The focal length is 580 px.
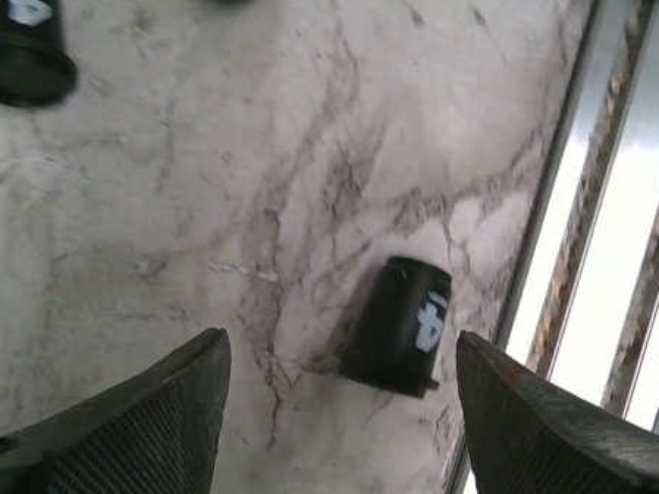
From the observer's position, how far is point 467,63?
0.706ft

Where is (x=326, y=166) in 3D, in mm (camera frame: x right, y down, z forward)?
(-1, -30, 217)

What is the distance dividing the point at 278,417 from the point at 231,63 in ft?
0.441

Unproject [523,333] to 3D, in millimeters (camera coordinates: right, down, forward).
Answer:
(71, 32, 207)

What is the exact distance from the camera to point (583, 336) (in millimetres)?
206

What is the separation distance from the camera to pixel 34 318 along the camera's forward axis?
0.726ft

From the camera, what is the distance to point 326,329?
8.36 inches

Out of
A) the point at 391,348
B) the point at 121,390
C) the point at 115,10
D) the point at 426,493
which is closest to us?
the point at 121,390

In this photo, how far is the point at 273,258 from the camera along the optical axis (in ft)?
0.708

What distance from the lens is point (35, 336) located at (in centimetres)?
22.1

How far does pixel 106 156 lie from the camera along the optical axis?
0.224m

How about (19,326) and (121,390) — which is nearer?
(121,390)

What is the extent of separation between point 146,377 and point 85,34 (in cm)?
17.0

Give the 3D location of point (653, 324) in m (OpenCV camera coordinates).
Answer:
(0.119, 0.028, 0.204)

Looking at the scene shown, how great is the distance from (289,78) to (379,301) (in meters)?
0.093

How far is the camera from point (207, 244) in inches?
8.59

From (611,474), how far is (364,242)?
0.156m

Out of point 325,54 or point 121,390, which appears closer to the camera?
point 121,390

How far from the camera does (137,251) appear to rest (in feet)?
0.722

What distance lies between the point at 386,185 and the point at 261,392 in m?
0.090

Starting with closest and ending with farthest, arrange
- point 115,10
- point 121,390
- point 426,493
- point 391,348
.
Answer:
point 121,390, point 391,348, point 426,493, point 115,10

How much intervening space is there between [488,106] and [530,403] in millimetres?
146

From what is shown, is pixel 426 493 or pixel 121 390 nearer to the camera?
pixel 121 390
